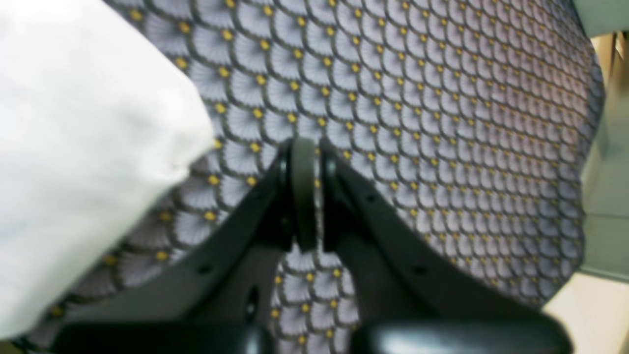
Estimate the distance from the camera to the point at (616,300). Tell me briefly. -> The point at (616,300) sits 524 mm from the camera.
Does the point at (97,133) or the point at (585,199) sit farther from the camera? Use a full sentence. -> From the camera's viewpoint, the farther of the point at (97,133) and the point at (585,199) is the point at (585,199).
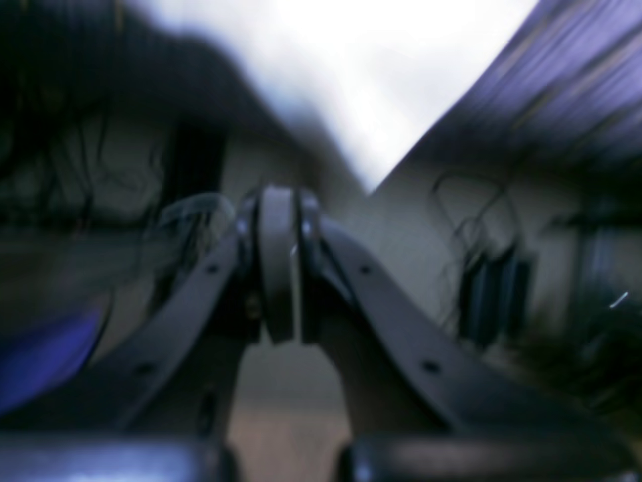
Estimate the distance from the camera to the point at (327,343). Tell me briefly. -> The point at (327,343) sits 97 mm from the camera.
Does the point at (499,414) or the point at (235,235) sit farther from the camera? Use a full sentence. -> From the camera's viewpoint, the farther of the point at (499,414) and the point at (235,235) is the point at (235,235).
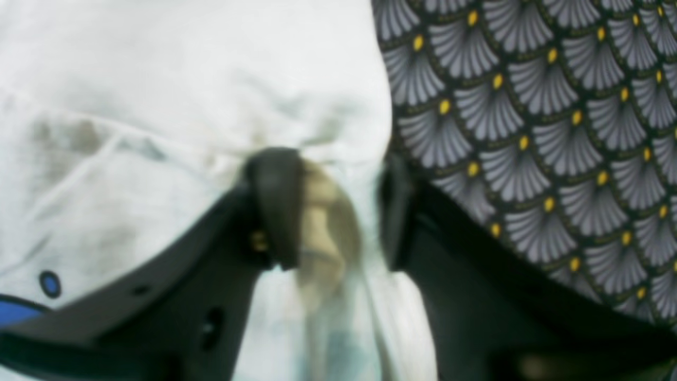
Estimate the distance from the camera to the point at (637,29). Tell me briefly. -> The point at (637,29) sits 128 mm from the camera.
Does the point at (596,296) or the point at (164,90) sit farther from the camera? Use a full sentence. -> From the camera's viewpoint, the farther of the point at (596,296) and the point at (164,90) is the point at (596,296).
